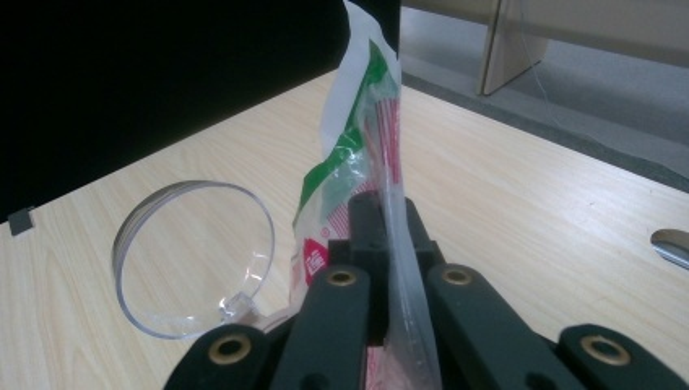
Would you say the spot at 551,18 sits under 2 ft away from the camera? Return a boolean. False
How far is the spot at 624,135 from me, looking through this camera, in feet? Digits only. 4.6
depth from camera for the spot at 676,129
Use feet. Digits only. 4.6
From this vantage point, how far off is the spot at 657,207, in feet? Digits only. 1.2
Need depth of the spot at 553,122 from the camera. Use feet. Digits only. 4.9
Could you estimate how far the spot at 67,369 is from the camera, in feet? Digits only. 0.9
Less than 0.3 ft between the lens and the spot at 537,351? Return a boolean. True
